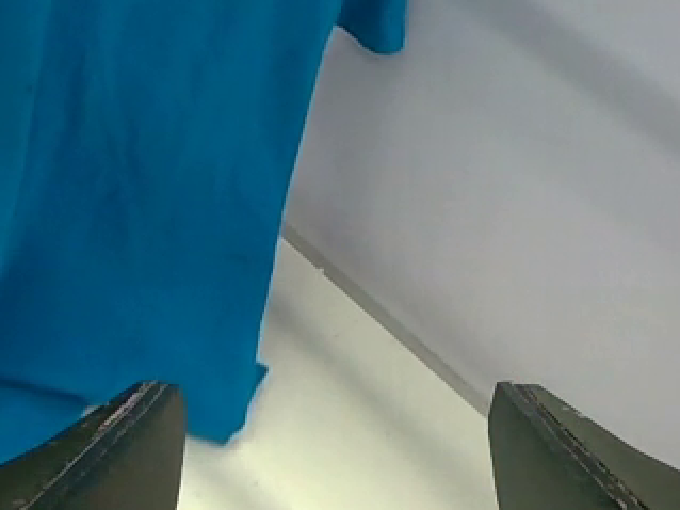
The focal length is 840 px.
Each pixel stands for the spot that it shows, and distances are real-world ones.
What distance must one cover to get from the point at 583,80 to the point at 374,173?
0.690 ft

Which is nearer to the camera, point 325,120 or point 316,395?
point 316,395

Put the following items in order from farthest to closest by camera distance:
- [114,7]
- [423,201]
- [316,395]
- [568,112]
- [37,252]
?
[423,201]
[316,395]
[568,112]
[37,252]
[114,7]

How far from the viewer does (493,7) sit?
0.639m

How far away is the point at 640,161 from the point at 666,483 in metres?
0.565

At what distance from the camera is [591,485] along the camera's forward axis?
9.2 cm

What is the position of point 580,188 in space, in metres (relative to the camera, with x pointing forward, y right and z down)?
(0.652, 0.186, -0.051)

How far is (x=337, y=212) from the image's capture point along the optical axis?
801 millimetres

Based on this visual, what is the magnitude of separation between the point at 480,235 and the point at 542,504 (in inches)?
24.27

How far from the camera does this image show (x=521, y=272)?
0.709 metres

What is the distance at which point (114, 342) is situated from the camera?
61.8 centimetres

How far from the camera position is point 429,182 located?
72.9 centimetres

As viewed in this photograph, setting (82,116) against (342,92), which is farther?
(342,92)

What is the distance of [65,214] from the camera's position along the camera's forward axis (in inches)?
23.11

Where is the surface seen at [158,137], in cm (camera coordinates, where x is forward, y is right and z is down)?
(59.8, -12.9, -8.3)

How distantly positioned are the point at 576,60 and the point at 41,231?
0.401 metres

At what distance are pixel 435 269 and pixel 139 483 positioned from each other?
0.650m

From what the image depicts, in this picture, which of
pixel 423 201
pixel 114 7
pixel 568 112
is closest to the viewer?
pixel 114 7

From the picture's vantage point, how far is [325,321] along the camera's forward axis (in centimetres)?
74.8

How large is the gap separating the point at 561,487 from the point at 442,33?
606 millimetres

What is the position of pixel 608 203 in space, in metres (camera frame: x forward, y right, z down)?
(0.644, 0.205, -0.039)

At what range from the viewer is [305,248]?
814 millimetres

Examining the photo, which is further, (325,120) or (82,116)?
(325,120)
